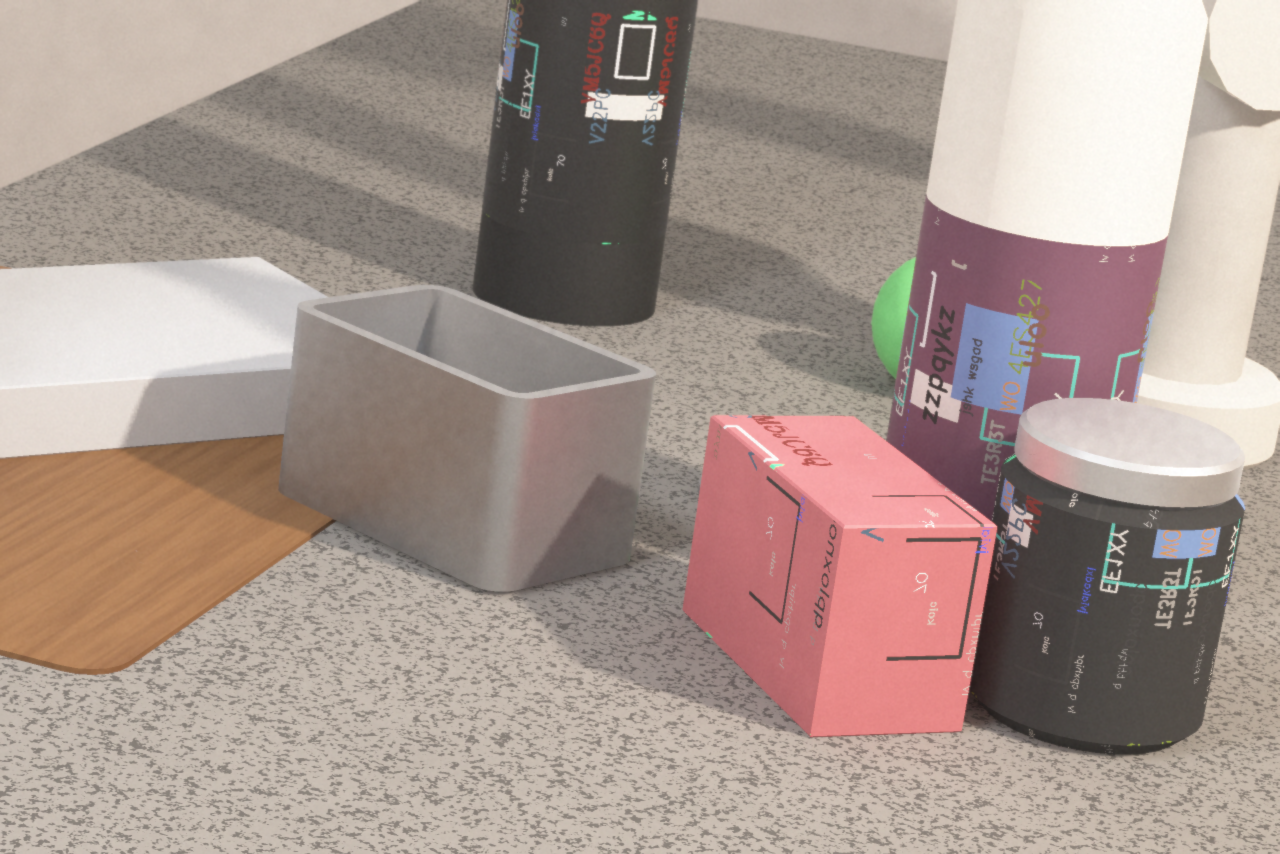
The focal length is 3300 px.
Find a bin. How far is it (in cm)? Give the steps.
Position in the image: (465, 436)
Edge pixels: (286, 413), (643, 463)
Size in pixels = √((643 - 286)² + (463 - 413)²) = 360 px
True size ≈ 13.8 cm
Distance = focal length × true size / size in pixels = 3300 × 13.8 / 360 = 126.5 cm
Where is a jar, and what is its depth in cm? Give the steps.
Position in the image: (1108, 575)
Edge pixels: (1071, 748), (1139, 404)
Size in pixels = √((1139 - 1071)² + (748 - 404)²) = 351 px
True size ≈ 12.4 cm
Distance = focal length × true size / size in pixels = 3300 × 12.4 / 351 = 116.6 cm
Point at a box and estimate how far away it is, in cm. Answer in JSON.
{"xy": [838, 574], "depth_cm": 107.8}
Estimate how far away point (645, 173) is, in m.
1.524
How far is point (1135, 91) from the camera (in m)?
1.135
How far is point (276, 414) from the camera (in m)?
1.312
